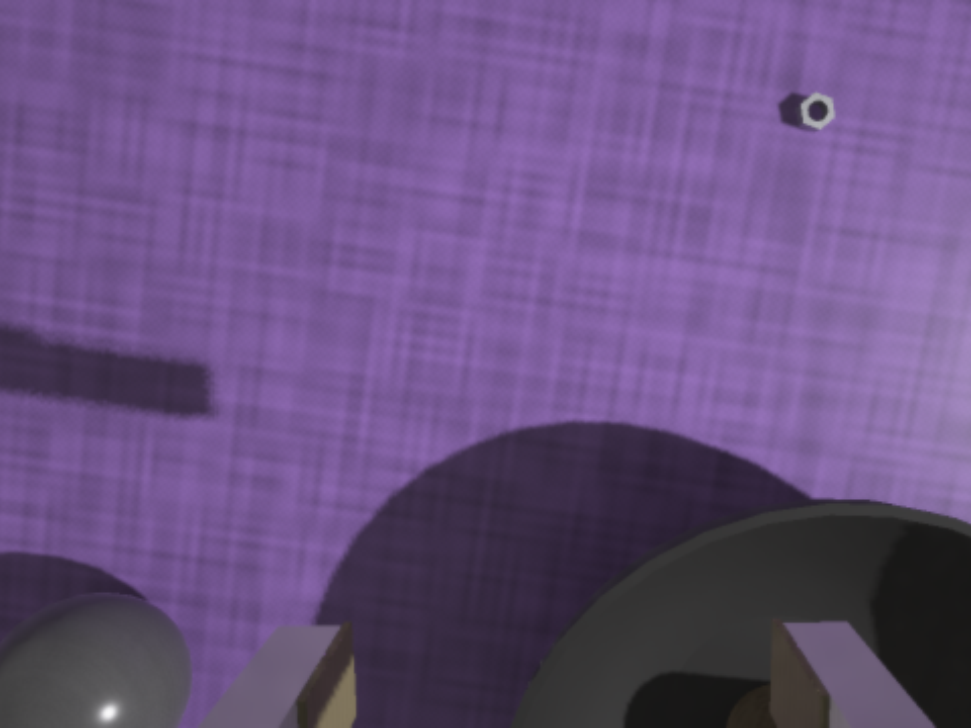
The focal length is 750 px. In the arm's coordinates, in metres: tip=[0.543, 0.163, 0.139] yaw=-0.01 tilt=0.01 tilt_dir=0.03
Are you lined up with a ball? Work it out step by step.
Ball: pixel (87, 668)
Spot straight below the gripper: (556, 463)
Error right in the picture ~ -0.130 m
Error up in the picture ~ -0.044 m
Picture right, in the arm's axes = (cos(yaw), sin(yaw)) = (cos(-0.01), sin(-0.01)) = (1.000, -0.010)
Picture up, in the arm's axes = (-sin(yaw), cos(yaw)) = (0.010, 1.000)
Move = error right * picture right + error up * picture up = -0.130 * (1.000, -0.010) + (-0.044) * (0.010, 1.000) = (-0.130, -0.043) m
Goal = tip + move = (0.543, 0.163) + (-0.130, -0.043) = (0.413, 0.120) m
Length of the move = sqrt((-0.130)**2 + (-0.043)**2) = 0.137 m
Lined up (within 0.02 m)? 0.137 >= 0.02, so no
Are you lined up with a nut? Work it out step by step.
Nut: pixel (822, 104)
Spot straight below the gripper: (556, 463)
Error right in the picture ~ 0.082 m
Error up in the picture ~ 0.113 m
Picture right, in the arm's axes = (cos(yaw), sin(yaw)) = (cos(-0.01), sin(-0.01)) = (1.000, -0.010)
Picture up, in the arm's axes = (-sin(yaw), cos(yaw)) = (0.010, 1.000)
Move = error right * picture right + error up * picture up = 0.082 * (1.000, -0.010) + 0.113 * (0.010, 1.000) = (0.083, 0.112) m
Goal = tip + move = (0.543, 0.163) + (0.083, 0.112) = (0.626, 0.275) m
Length of the move = sqrt(0.083**2 + 0.112**2) = 0.139 m
Lined up (within 0.02 m)? 0.139 >= 0.02, so no
